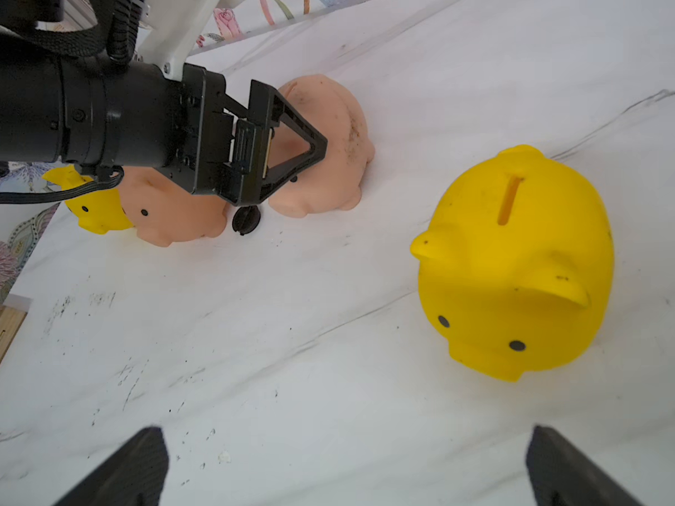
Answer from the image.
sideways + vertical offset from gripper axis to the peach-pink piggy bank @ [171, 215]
left 6.6 inches and down 2.1 inches
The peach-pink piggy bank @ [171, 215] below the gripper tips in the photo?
no
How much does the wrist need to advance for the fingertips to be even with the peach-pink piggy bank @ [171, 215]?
10.5 inches
